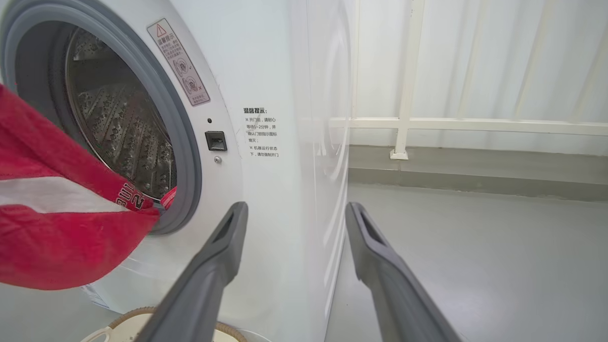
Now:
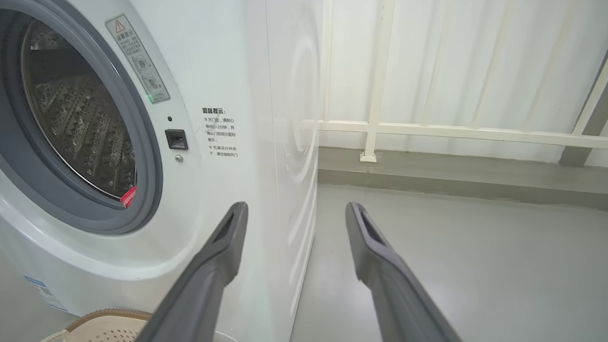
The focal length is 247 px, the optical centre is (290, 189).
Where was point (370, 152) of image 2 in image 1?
[401, 149]
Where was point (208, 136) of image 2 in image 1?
[249, 136]
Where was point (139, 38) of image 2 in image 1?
[180, 41]
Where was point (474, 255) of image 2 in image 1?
[520, 258]
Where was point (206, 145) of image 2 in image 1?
[247, 146]
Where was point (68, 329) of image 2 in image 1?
[111, 325]
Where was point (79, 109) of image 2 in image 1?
[117, 115]
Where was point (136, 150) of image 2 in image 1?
[177, 152]
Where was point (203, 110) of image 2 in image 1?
[244, 110]
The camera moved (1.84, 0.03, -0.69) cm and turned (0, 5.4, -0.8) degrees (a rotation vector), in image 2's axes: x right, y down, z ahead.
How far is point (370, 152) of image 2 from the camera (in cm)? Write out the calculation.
In image 1: (401, 149)
Lens distortion: small
Corrected for the turn = (401, 149) rotated by (0, -5.4, 0.8) degrees = (375, 152)
Disparity in x = 375 − 370 = 5 px, too small to triangulate
Estimated depth ≈ 118.1 cm
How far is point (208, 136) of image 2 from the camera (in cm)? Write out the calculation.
In image 1: (249, 136)
Lens distortion: small
Corrected for the turn = (249, 136) rotated by (0, -5.4, 0.8) degrees = (225, 134)
Disparity in x = 225 − 208 = 17 px
Pixels from centre = 225 − 290 = -65 px
Depth = (focal length × move right − pixels from centre × move ahead) / disparity = (247 × 1.84 − (-65) × (-0.69)) / 17 = (454.48 − 44.85) / 17 = 409.63 / 17 = 24.1 cm
